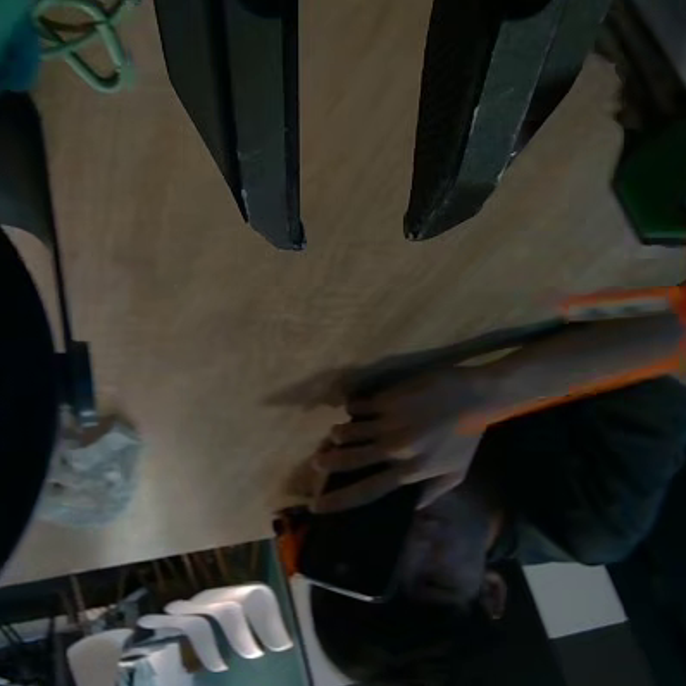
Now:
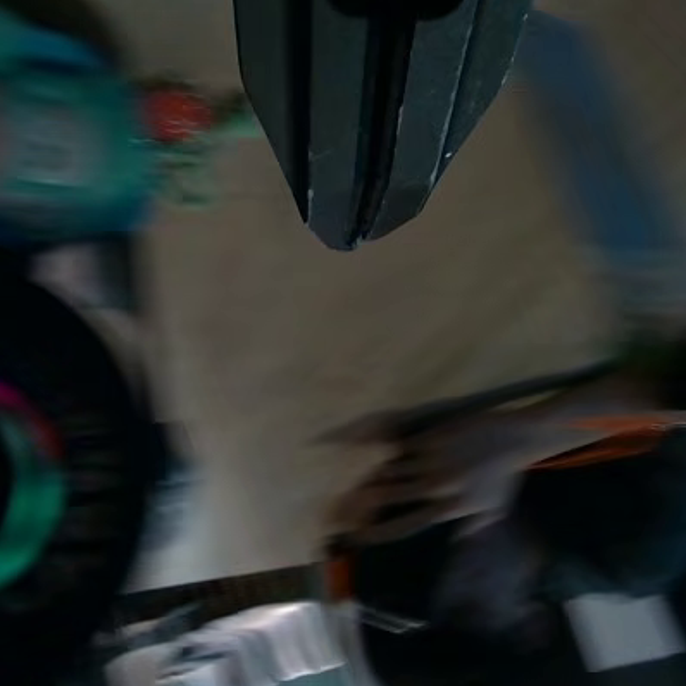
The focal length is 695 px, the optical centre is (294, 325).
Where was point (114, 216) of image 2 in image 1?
out of view
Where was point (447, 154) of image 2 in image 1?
on the gripper
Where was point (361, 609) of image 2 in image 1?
[314, 584]
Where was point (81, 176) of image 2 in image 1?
out of view
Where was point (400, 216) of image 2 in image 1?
on the gripper
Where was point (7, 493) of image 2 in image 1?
out of view
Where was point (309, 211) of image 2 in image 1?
on the gripper
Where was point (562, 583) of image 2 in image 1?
[522, 552]
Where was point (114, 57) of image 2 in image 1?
out of view
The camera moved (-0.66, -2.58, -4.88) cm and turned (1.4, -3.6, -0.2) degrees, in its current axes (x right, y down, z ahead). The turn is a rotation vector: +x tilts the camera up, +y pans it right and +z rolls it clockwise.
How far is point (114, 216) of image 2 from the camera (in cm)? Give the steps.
Match in image 1: out of view, so can't triangulate
Depth ≈ 23.7 cm
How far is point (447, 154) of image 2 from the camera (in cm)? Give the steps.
Match in image 1: it moves with the camera, so can't triangulate
Depth ≈ 8.4 cm
